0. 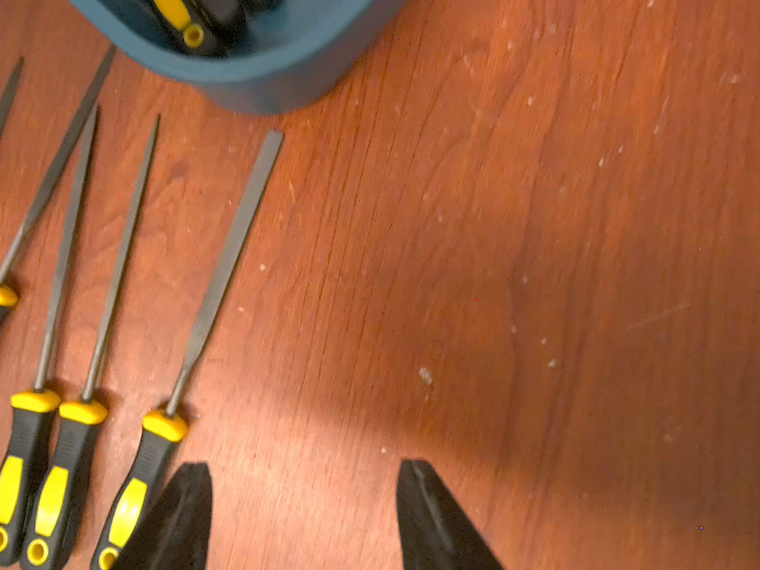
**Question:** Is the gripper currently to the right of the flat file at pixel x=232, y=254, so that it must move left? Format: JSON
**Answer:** {"value": true}

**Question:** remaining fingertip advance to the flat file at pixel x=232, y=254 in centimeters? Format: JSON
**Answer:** {"value_cm": 10.5}

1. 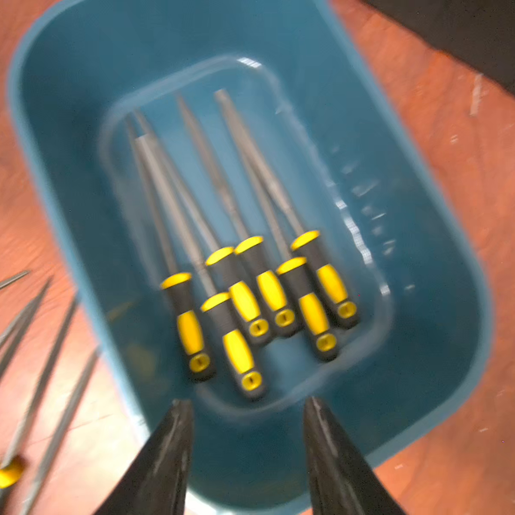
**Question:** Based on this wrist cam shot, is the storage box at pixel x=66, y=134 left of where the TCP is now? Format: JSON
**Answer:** {"value": true}

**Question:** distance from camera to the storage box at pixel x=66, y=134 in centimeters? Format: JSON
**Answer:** {"value_cm": 17.1}

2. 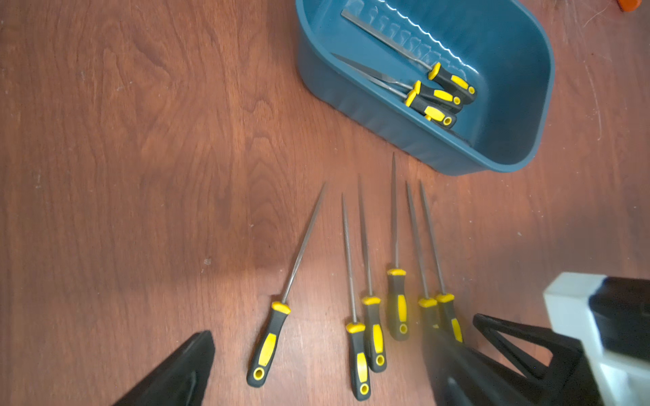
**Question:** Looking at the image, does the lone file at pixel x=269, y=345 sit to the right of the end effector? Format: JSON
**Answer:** {"value": false}

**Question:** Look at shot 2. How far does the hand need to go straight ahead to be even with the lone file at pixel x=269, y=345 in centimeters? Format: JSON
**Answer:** {"value_cm": 5.6}

